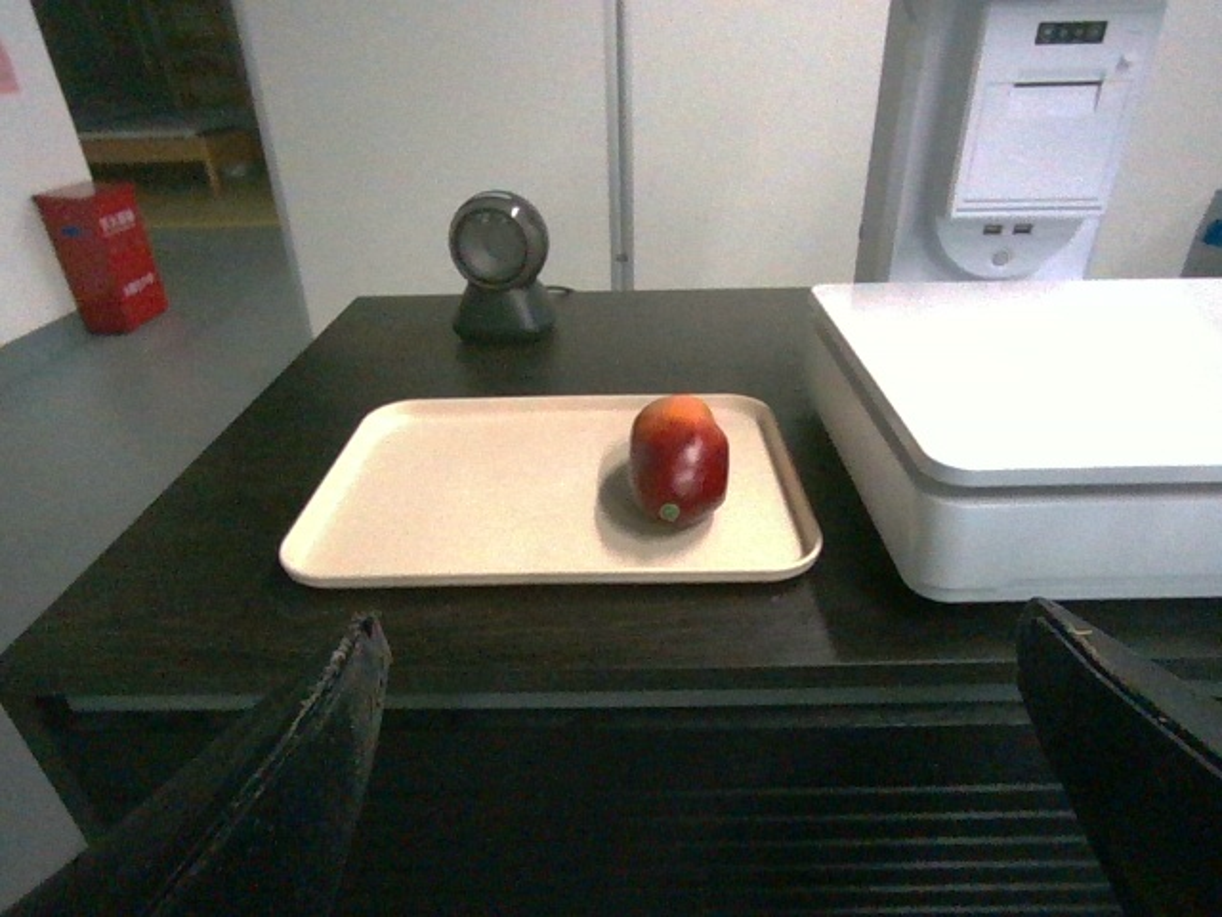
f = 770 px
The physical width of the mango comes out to 56 mm.
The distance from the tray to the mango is 139 mm.
